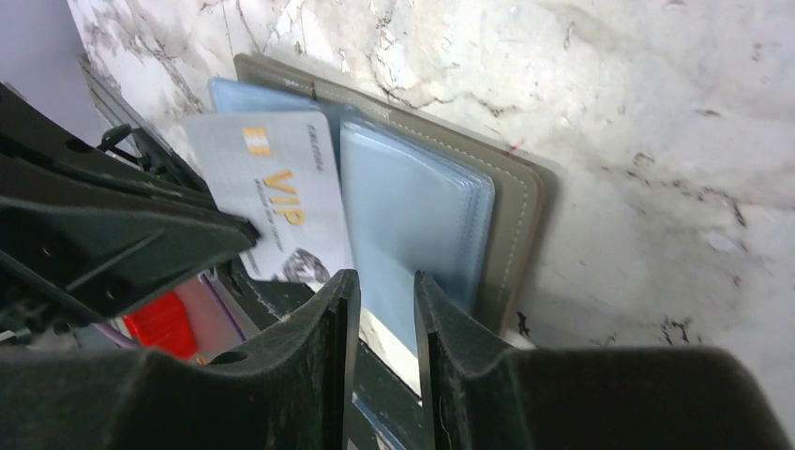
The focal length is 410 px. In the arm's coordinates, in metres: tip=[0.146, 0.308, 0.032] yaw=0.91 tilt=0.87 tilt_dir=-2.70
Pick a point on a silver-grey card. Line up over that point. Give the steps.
Silver-grey card: at (272, 202)
Where the gripper would land: (403, 269)
Offset right in the picture ≈ -0.052 m
Offset up in the picture ≈ 0.018 m
Picture right, in the arm's axes = (cos(yaw), sin(yaw)) = (cos(0.91), sin(0.91)) = (0.614, 0.790)
Picture up, in the arm's axes = (-sin(yaw), cos(yaw)) = (-0.790, 0.614)
Move = offset right × picture right + offset up × picture up = -0.052 × (0.614, 0.790) + 0.018 × (-0.790, 0.614) = (-0.046, -0.030) m
Goal = tip + move = (0.146, 0.308) + (-0.046, -0.030) = (0.100, 0.278) m
Distance to move = √((-0.046)² + (-0.030)²) = 0.055 m
Already lined up (within 0.02 m)? 0.055 ≥ 0.02, so no
